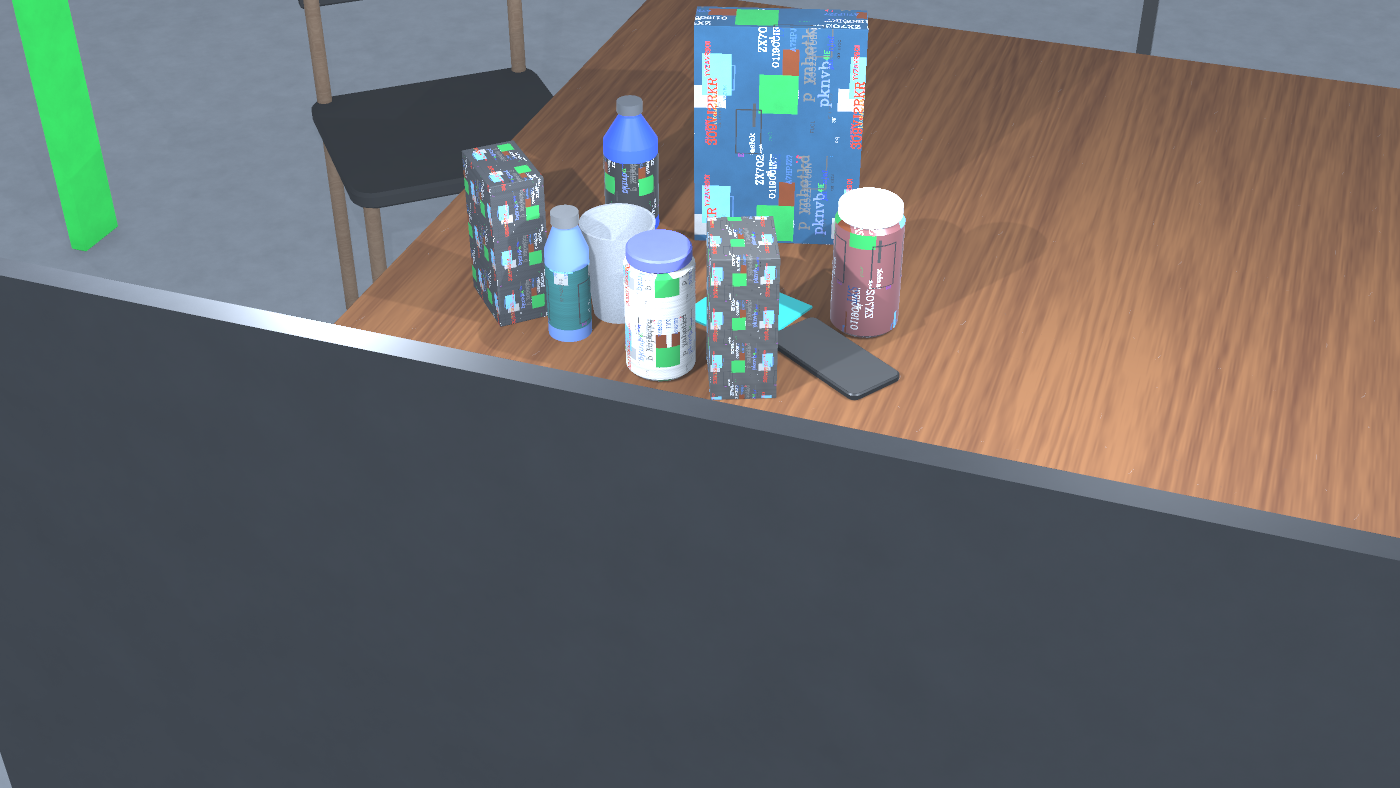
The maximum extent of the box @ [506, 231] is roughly 0.20 meters.
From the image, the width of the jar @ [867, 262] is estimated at 0.07 meters.
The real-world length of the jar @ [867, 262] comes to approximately 0.16 meters.
